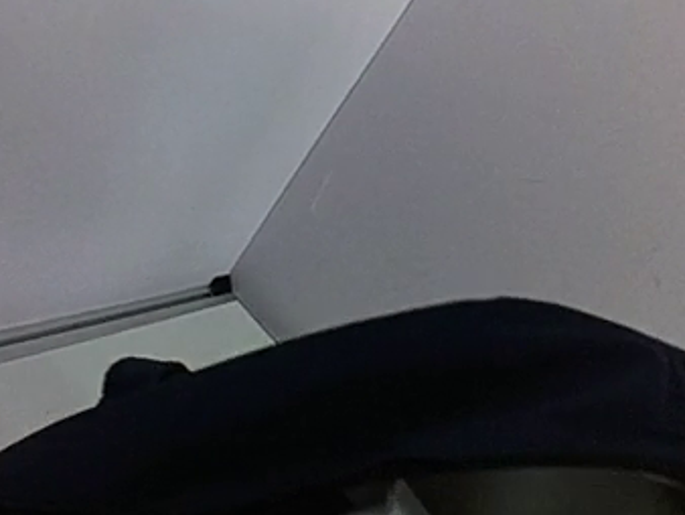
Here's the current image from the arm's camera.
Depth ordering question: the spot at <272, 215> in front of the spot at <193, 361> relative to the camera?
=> no
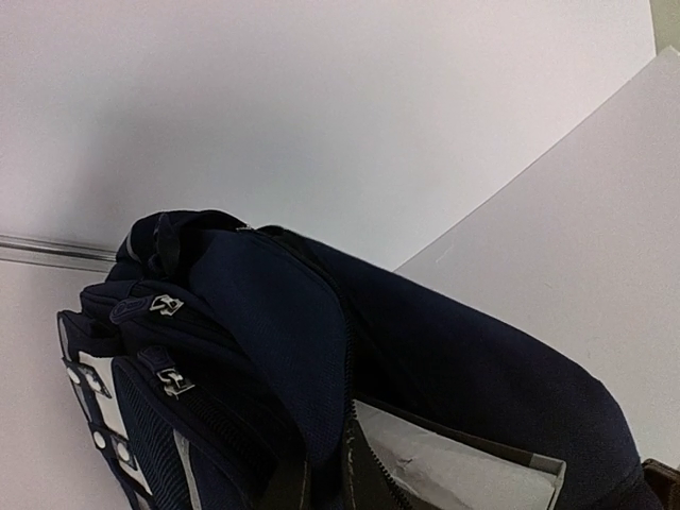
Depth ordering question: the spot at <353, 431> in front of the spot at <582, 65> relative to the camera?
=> yes
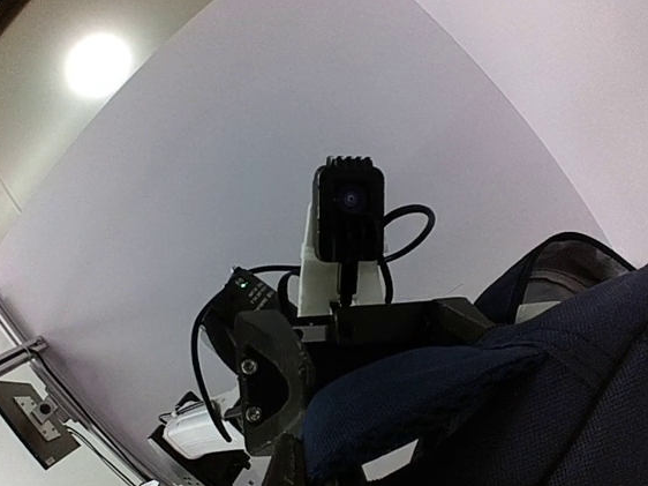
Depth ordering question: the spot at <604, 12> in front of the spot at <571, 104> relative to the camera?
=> yes
